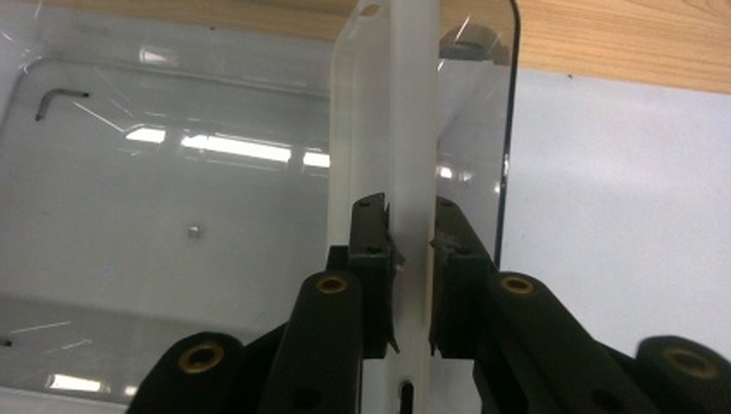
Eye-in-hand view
Query: is the point at (x=204, y=245) closer than 10 centimeters to the camera
Result: no
Query: Can you tell how far the point at (x=599, y=313) is from the camera?
Result: About 18.6 centimeters.
Query: the point at (x=92, y=357) further than 29 centimeters from cam
Result: no
